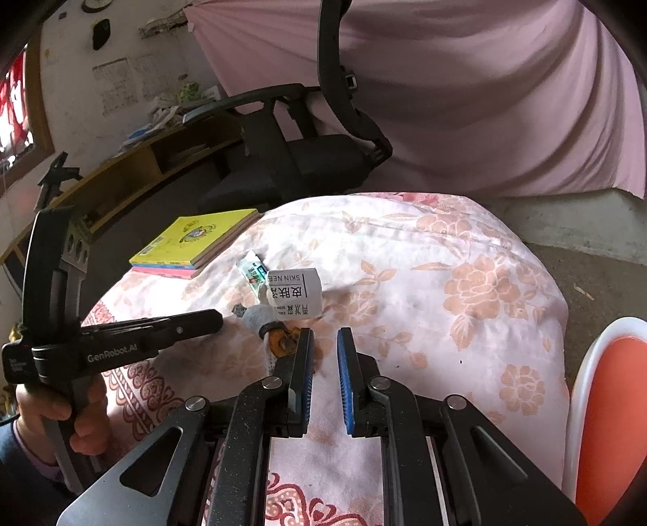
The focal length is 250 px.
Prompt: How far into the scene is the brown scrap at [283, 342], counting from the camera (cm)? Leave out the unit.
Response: 14.2

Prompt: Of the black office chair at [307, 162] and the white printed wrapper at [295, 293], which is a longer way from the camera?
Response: black office chair

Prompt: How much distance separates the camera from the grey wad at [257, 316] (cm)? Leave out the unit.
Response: 16.4

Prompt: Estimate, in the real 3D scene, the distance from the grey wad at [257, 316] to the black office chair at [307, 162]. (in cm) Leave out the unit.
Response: 48.7

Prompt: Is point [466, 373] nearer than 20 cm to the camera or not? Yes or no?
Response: yes

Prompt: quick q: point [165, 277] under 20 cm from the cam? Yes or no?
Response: no

